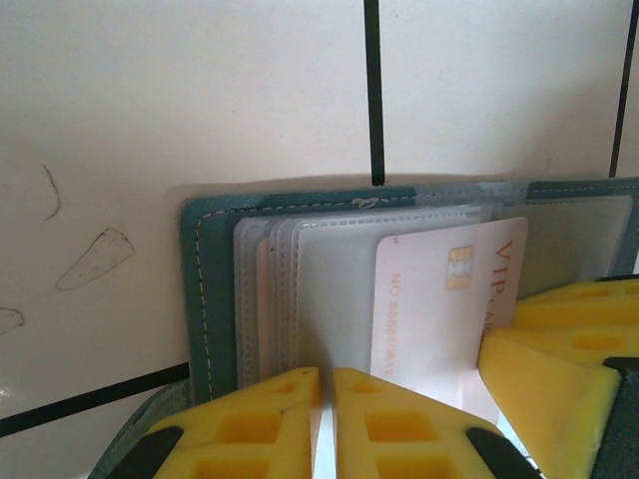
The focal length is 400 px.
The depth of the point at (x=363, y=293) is 0.090 m.
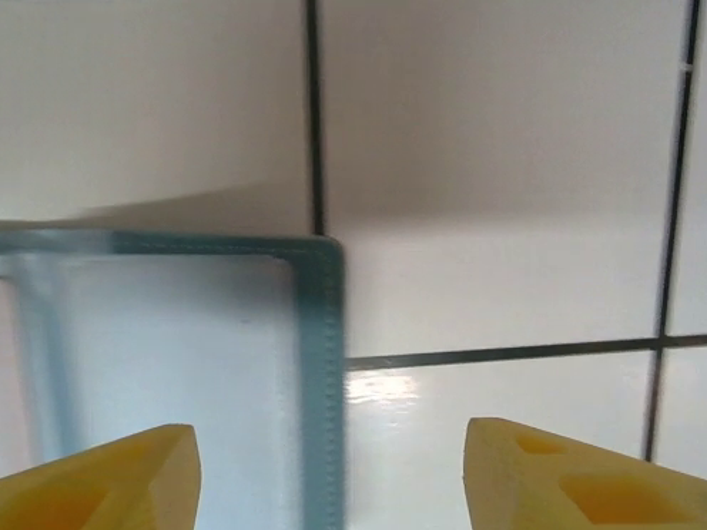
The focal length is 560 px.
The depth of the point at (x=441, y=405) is 0.167 m.
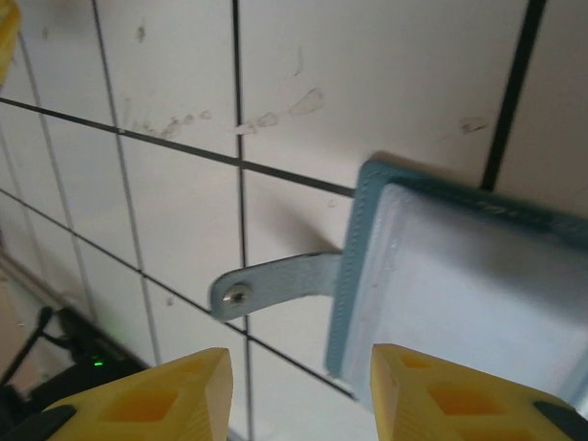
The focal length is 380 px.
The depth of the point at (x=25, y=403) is 0.302 m.
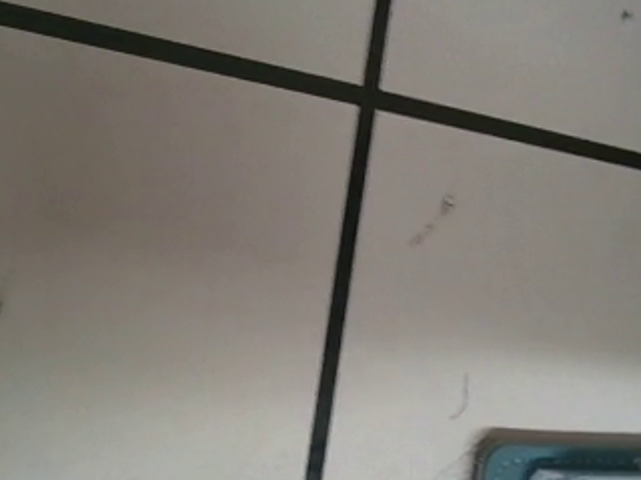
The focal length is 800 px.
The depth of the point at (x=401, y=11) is 0.156 m.
